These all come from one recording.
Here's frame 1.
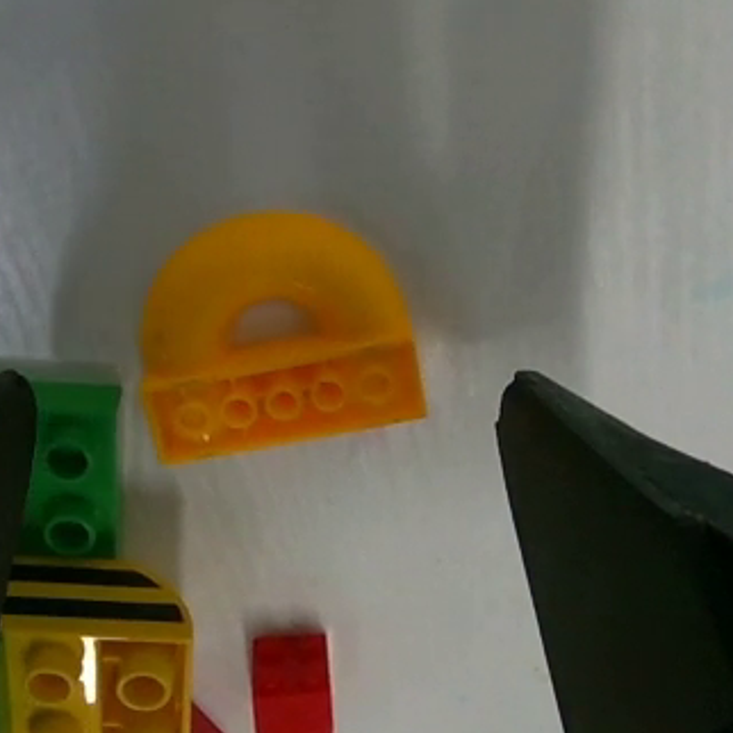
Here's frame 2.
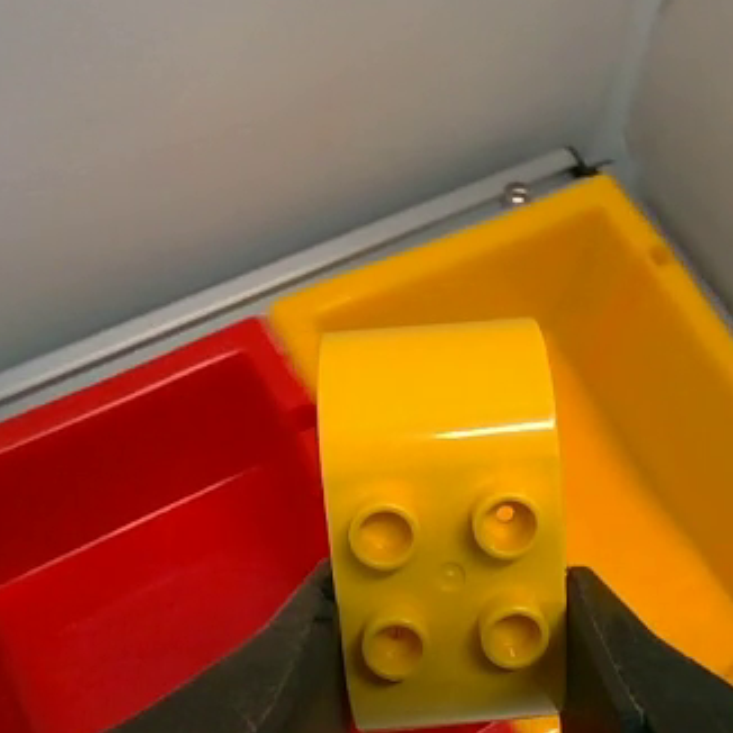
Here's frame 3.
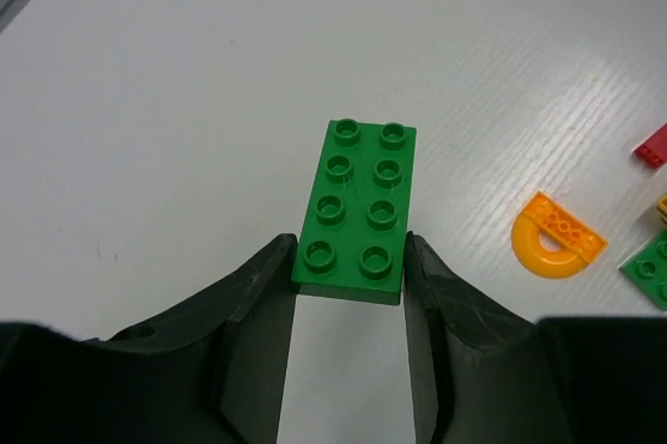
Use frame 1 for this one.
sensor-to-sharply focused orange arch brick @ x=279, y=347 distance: 0.157 meters
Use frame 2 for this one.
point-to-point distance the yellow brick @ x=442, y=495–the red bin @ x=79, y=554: 0.208 meters
